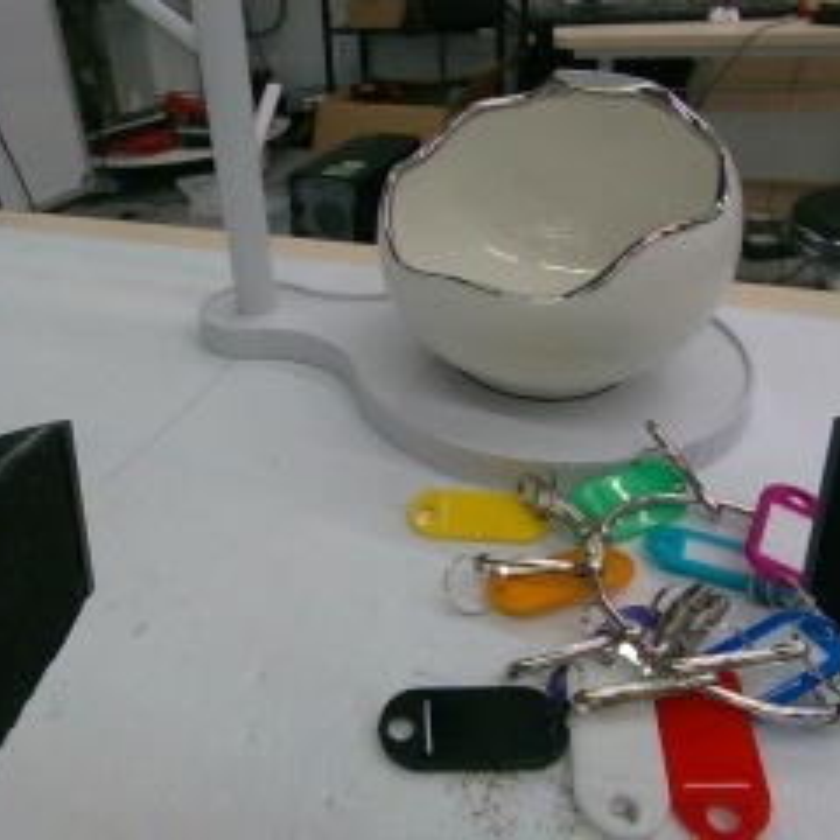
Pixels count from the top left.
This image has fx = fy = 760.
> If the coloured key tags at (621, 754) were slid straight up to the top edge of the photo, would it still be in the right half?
yes
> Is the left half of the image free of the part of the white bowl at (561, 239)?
yes
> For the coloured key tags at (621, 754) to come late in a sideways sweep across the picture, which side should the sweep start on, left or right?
left
